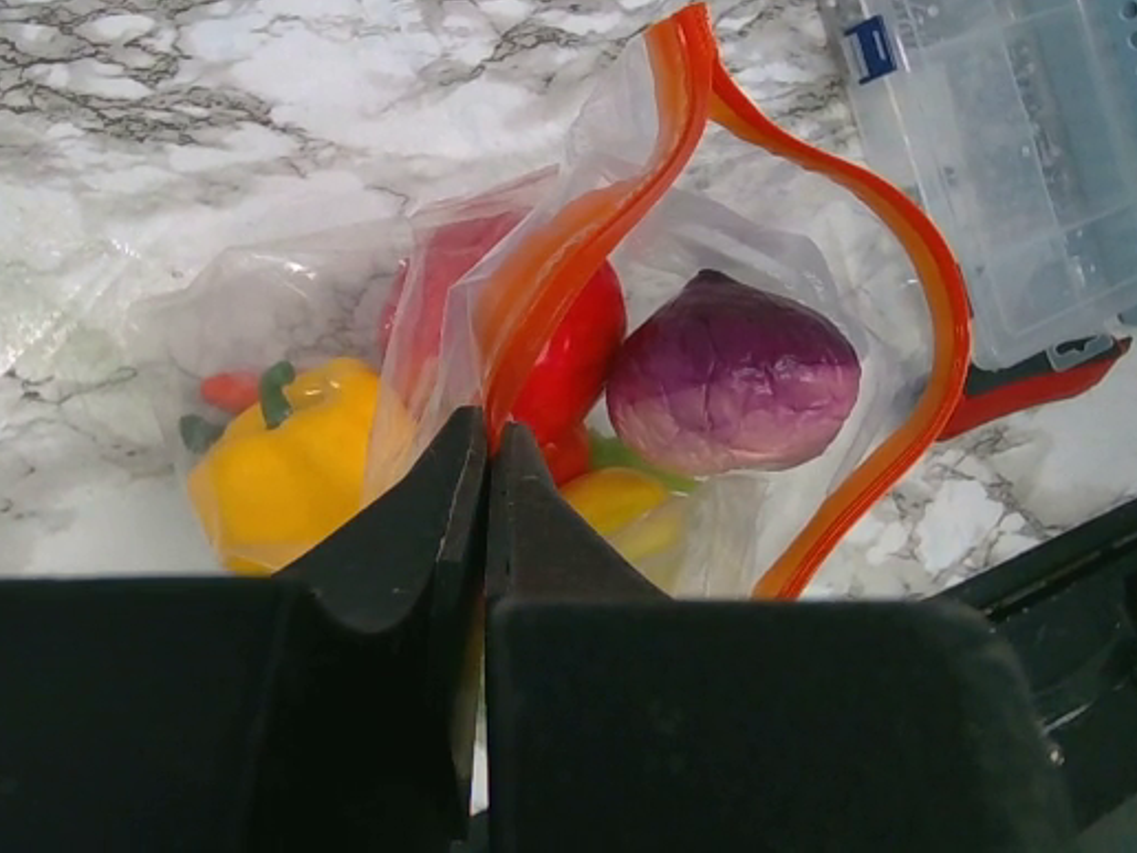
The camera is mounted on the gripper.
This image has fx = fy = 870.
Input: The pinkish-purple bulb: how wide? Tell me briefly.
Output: 6.5 cm
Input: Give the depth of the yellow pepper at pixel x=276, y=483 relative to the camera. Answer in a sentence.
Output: I'd say 26.8 cm.
